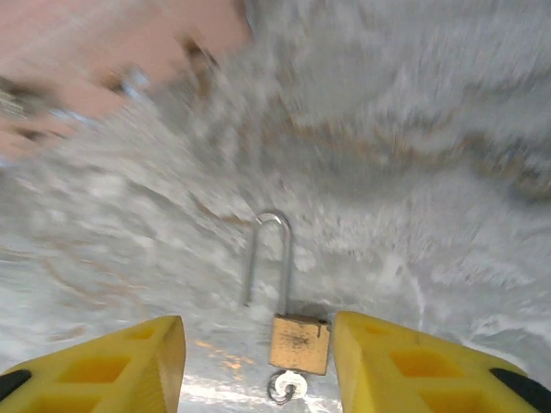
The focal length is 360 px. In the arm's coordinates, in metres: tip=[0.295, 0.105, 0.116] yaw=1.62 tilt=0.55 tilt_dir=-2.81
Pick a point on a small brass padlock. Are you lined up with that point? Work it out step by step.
Small brass padlock: at (300, 343)
Spot straight below the gripper: (291, 276)
Offset right in the image ≈ 0.004 m
Offset up in the image ≈ -0.032 m
Image right, in the arm's axes = (cos(yaw), sin(yaw)) = (cos(1.62), sin(1.62)) = (-0.049, 0.999)
Image up, in the arm's axes = (-sin(yaw), cos(yaw)) = (-0.999, -0.049)
Move = offset right · image right + offset up · image up = 0.004 · (-0.049, 0.999) + (-0.032) · (-0.999, -0.049) = (0.032, 0.006) m
Target = tip + move = (0.295, 0.105) + (0.032, 0.006) = (0.327, 0.111) m
Distance to move = √(0.032² + 0.006²) = 0.033 m
Lined up (within 0.02 m)? 0.033 ≥ 0.02, so no
